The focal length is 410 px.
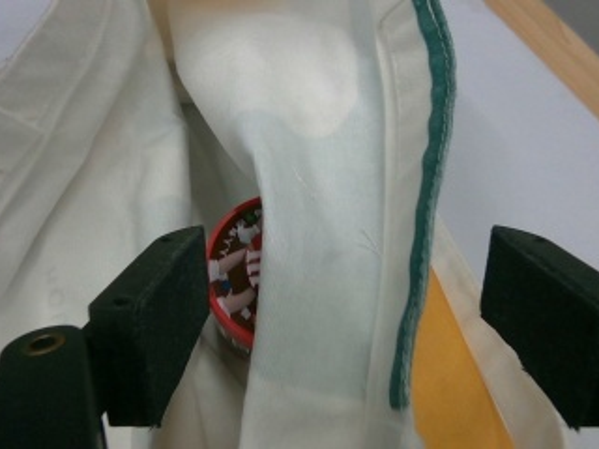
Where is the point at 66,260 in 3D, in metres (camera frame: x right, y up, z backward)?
(-0.115, -0.018, -0.204)

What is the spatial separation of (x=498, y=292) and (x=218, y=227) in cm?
10.8

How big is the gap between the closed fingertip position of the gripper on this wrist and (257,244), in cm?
5.5

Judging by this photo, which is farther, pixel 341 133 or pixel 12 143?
pixel 12 143

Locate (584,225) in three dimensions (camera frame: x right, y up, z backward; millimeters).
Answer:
(199, -1, -276)

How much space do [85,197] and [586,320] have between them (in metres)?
0.217

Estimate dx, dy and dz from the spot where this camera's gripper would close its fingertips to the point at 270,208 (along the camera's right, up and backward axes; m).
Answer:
(-0.021, 0.011, -0.015)

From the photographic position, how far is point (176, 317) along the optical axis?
3.14 inches

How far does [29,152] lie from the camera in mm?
186

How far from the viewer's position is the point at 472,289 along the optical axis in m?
0.246

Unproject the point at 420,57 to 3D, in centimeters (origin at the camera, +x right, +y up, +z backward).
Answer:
(4.6, 6.4, -15.3)

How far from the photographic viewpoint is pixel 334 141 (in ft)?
0.506

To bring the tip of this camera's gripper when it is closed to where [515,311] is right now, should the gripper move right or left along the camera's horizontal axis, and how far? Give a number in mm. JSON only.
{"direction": "right", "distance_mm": 34}

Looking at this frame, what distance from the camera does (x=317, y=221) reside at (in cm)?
12.6

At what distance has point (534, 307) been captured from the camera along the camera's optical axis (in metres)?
0.079

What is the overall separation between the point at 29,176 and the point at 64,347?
0.527ft

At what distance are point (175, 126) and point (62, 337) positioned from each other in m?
0.176

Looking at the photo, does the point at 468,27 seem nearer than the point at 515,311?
No

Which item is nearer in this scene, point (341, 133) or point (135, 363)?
point (135, 363)

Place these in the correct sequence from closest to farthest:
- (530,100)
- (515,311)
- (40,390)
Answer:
(40,390) → (515,311) → (530,100)

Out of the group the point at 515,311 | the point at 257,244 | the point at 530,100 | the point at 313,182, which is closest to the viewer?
the point at 515,311

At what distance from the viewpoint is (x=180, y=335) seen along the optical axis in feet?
0.265

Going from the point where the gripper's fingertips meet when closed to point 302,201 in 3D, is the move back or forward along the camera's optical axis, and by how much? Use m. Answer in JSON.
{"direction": "forward", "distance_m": 0.020}

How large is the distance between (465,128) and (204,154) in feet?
0.626

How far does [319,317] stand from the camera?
0.406 feet

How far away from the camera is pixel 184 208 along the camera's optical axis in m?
0.212

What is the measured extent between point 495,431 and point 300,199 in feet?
0.553
